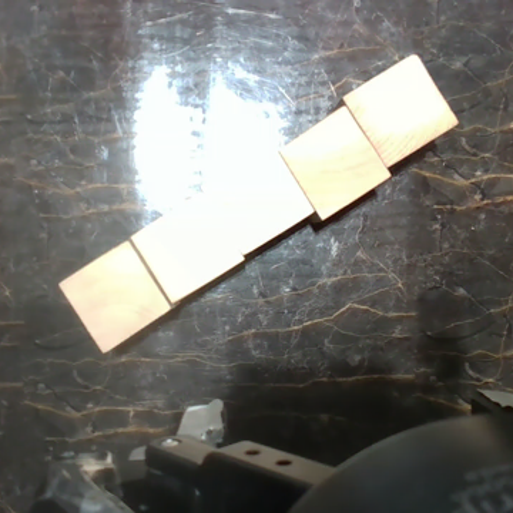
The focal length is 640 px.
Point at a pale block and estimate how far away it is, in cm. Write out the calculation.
Location: (332, 158)
Edges: (309, 128), (356, 198)
Apparent size = √((356 - 309)² + (198 - 128)²) = 84 px
Actual size ≈ 4.9 cm
Distance = focal length · actual size / apparent size = 640 · 4.9 / 84 = 37.3 cm
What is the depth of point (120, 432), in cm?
42.8
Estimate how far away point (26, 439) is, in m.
0.428
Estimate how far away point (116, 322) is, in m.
0.376
